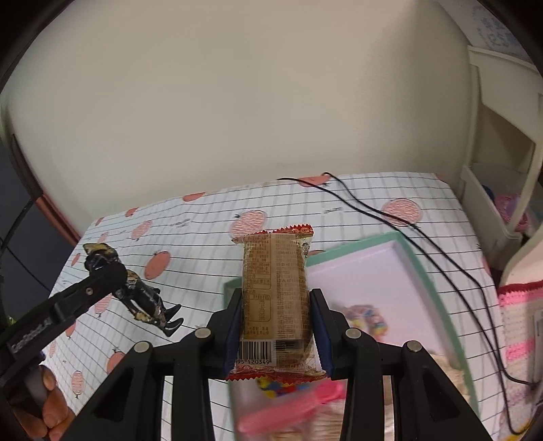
Q: distance the spot at pixel column 228, row 412 and the spot at pixel column 307, row 173
(in centimetres) Format: JSON
A: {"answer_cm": 44.8}
Q: How far is the spot at pixel column 187, row 139 from where the picture was taken in centimetres? Format: JSON
A: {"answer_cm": 41.6}
Q: How far is the spot at pixel column 307, row 173 from where the picture was taken in centimetres? Format: JSON
A: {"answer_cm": 43.8}
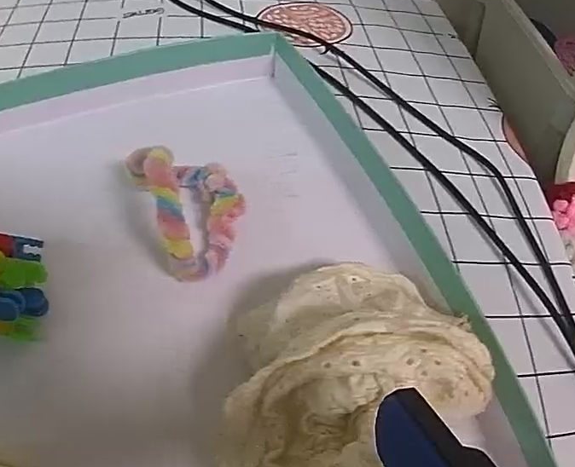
Q: distance the spot at pixel column 351, row 70 and the spot at pixel column 566, row 302
(in centimetres) Format: JSON
A: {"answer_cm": 19.0}
Q: How far is the spot at pixel column 508, row 68 from where the picture was taken in centimetres? Format: JSON
A: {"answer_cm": 44.0}
Q: How far is the spot at pixel column 351, row 70 from where the picture was taken in centimetres? Format: JSON
A: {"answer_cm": 32.4}
